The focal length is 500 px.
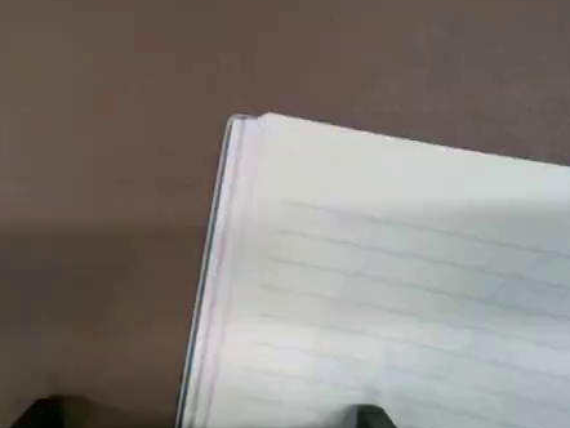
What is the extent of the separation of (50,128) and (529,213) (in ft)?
0.438

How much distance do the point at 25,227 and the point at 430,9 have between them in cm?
12.8

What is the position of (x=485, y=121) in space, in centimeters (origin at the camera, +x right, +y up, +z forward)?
(5.5, 2.5, 14.5)

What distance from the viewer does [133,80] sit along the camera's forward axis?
0.139 meters

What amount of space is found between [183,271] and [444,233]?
2.84 inches

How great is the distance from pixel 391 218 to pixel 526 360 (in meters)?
0.054

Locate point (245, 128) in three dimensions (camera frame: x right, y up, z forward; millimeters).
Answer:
(-11, 23, 138)

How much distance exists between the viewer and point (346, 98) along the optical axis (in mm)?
142

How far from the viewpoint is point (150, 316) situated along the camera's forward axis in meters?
0.139

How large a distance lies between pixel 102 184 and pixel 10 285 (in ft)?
0.130

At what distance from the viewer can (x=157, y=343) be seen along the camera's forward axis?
13.9cm

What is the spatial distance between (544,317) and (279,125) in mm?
89

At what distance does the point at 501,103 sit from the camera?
145 millimetres

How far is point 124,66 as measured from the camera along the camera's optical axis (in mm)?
138

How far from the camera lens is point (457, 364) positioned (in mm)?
139

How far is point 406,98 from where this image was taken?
143mm

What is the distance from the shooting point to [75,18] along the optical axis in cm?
13.7

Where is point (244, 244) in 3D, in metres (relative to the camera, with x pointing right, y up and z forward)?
(-0.011, -0.008, 0.137)
